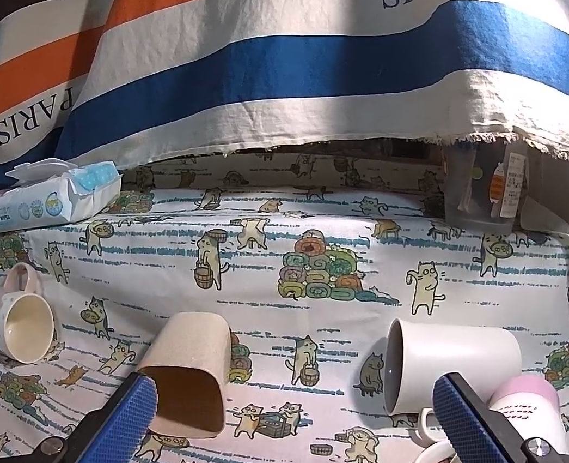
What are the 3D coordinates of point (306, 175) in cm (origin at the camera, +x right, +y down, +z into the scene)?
(2.9, -7.3, 43.4)

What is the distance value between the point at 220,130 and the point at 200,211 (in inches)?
3.67

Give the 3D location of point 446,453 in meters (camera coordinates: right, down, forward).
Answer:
(0.117, 0.155, 0.179)

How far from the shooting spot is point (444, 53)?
22.0 centimetres

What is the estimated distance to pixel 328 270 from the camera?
11.34 inches

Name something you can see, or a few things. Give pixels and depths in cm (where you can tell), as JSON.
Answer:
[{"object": "tan cup", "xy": [187, 373]}, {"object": "white mug", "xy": [451, 364], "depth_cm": 21.4}, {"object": "table cloth", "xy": [295, 454], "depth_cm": 20.0}, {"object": "pink-and-white mug", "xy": [543, 416], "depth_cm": 12.4}]

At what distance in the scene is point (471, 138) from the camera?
0.677 ft

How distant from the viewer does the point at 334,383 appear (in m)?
0.29

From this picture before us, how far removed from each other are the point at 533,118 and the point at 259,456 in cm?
32.1

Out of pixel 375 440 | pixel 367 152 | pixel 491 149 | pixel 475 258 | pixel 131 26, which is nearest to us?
pixel 375 440

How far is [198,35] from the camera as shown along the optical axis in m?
0.31

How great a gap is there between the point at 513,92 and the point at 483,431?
229 millimetres

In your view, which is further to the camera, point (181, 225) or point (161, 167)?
point (161, 167)

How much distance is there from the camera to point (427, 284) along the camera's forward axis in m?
0.28

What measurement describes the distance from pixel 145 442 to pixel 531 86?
40.1 cm

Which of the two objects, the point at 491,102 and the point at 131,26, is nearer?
the point at 491,102

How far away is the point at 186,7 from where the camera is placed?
0.976 feet

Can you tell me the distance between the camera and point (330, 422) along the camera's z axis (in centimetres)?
23.4
